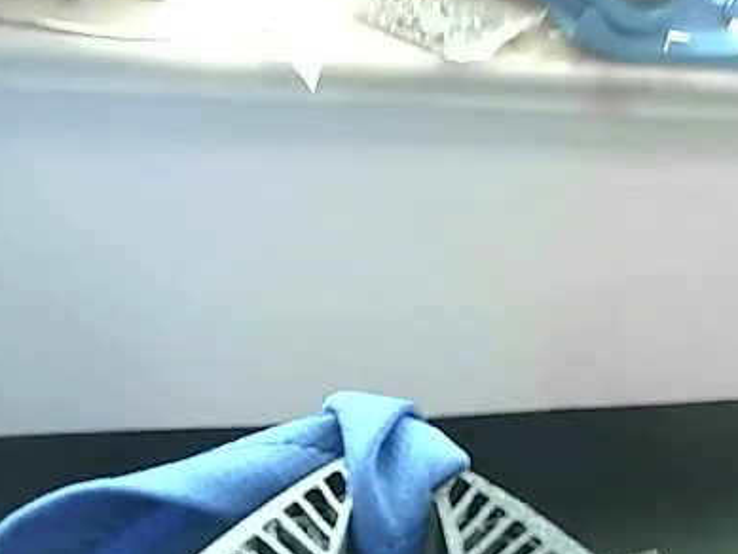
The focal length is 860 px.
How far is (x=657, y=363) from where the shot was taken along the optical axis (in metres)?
0.560

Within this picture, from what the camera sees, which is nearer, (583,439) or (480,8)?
(480,8)

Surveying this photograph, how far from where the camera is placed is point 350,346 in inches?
20.64

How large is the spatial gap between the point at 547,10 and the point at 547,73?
0.040m

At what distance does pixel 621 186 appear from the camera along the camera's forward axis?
1.541 ft

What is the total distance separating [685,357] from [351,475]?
1.593 feet

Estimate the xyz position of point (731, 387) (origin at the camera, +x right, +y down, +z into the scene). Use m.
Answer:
(0.251, 0.077, 0.580)

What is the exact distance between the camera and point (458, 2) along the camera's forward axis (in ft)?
1.356

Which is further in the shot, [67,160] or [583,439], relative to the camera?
[583,439]

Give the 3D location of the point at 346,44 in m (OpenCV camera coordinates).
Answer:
(-0.010, -0.106, 0.402)

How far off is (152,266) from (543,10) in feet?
0.796

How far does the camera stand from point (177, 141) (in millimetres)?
426

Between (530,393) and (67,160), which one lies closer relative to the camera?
(67,160)

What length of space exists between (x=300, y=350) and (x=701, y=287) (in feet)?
0.819

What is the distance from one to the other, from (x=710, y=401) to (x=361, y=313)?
0.269 m

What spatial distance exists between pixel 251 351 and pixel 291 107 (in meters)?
0.163

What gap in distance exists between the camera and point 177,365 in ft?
1.704

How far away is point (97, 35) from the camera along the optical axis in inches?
14.84

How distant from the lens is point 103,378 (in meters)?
0.520

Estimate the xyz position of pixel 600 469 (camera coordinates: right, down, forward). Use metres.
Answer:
(0.151, 0.125, 0.547)

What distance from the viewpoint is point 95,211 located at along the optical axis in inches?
17.66
